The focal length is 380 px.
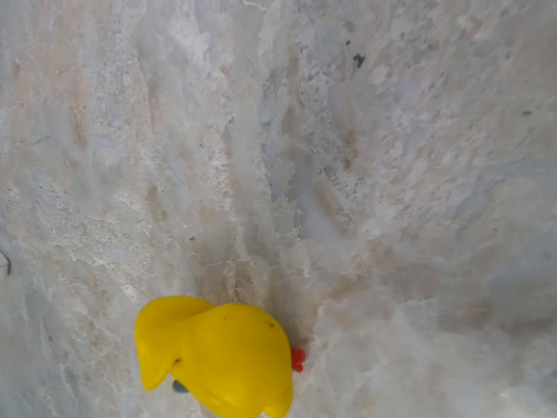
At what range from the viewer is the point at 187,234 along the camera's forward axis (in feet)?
0.57

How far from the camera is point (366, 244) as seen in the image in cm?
12.7

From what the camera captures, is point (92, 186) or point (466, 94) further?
point (92, 186)

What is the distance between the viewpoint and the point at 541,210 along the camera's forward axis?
98 mm

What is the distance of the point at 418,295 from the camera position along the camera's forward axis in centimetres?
11.9

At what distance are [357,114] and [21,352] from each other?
0.961 ft

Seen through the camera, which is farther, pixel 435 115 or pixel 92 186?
pixel 92 186

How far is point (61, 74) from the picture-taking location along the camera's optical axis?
212 millimetres

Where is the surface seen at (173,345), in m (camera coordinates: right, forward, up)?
(-0.037, 0.135, -0.046)

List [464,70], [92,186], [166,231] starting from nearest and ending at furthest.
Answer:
[464,70] < [166,231] < [92,186]

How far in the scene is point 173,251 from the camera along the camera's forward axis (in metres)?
0.18

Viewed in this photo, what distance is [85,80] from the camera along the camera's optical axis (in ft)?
0.66

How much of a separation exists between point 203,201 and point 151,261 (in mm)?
47

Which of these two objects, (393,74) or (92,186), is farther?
(92,186)

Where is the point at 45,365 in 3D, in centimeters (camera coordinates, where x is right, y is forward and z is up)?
(-15.8, 26.5, -10.1)

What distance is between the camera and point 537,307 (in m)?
0.10

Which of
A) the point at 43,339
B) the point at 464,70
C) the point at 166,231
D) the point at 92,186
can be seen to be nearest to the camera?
the point at 464,70

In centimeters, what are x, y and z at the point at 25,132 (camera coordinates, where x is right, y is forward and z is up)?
(-14.4, 23.8, 4.0)

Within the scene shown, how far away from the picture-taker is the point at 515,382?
105 mm

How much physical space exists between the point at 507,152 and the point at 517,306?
41 millimetres

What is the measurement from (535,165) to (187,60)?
130mm

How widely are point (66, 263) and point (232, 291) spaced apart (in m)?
0.12

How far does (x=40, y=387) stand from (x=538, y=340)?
0.31 m
